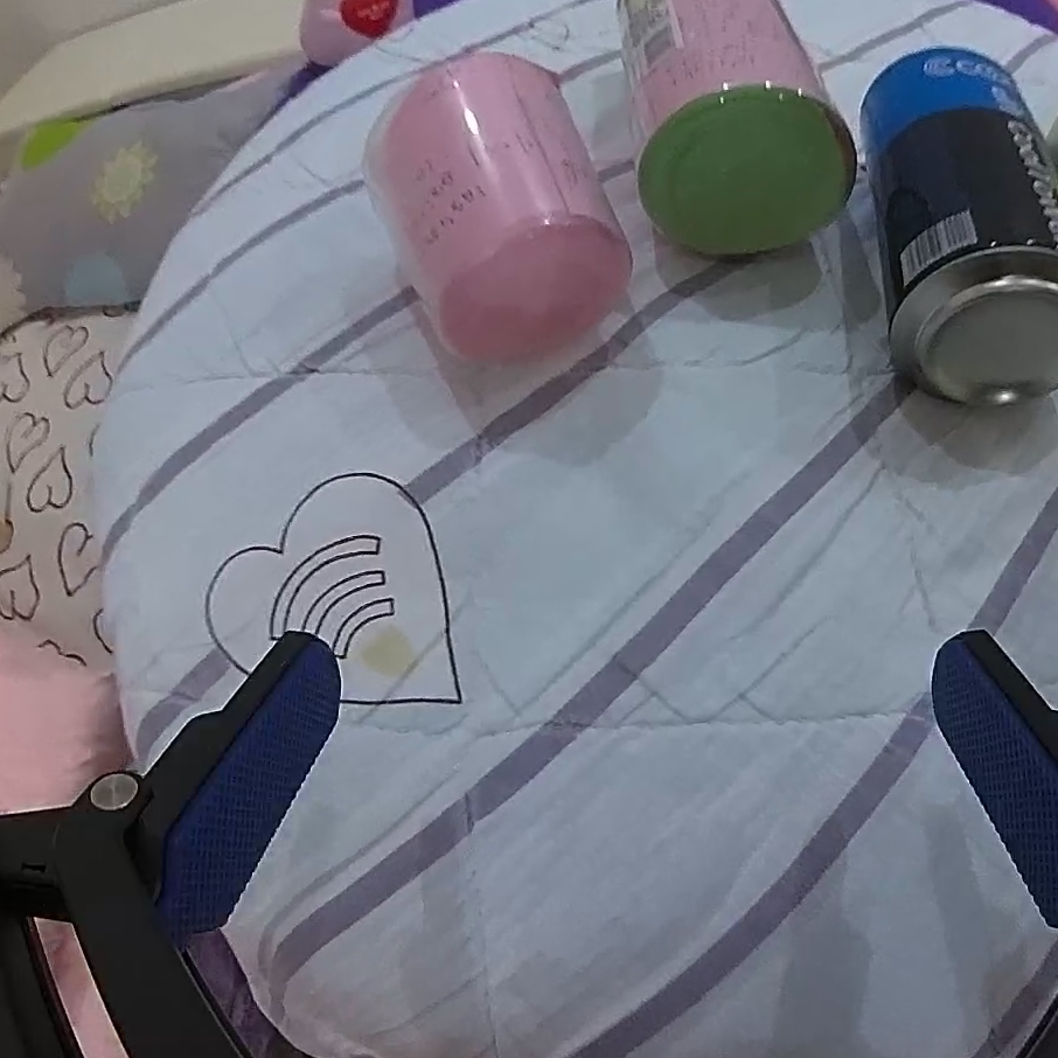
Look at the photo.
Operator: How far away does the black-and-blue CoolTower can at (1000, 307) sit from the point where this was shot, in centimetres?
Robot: 15.9 centimetres
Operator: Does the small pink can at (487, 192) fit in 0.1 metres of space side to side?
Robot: yes
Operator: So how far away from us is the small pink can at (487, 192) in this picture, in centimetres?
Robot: 16.5 centimetres
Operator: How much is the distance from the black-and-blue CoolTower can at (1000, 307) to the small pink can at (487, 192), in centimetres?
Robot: 12.8 centimetres
